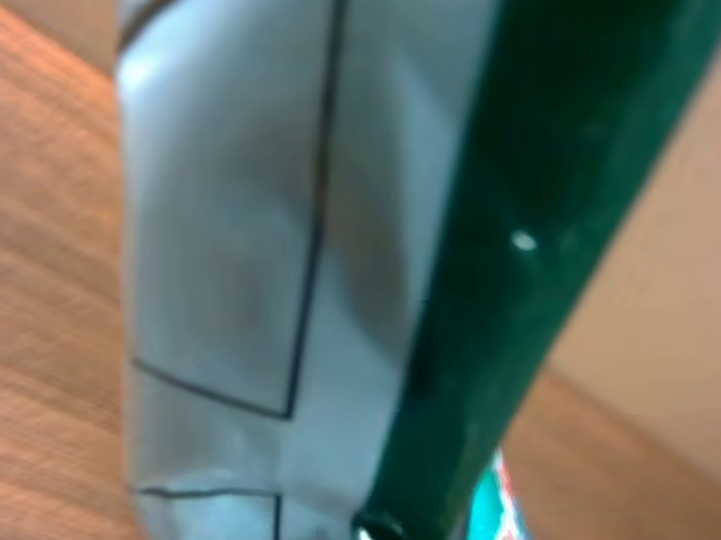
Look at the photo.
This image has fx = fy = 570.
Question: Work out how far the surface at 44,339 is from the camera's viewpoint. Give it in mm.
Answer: Looks like 190 mm.

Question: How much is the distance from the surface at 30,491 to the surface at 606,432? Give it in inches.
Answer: I'd say 14.6 in.

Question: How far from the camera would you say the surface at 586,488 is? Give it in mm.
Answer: Looks like 373 mm.

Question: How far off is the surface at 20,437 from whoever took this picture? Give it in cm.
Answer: About 17.4 cm from the camera.

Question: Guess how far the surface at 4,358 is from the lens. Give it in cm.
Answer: The depth is 17.9 cm.

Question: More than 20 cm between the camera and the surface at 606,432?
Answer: yes

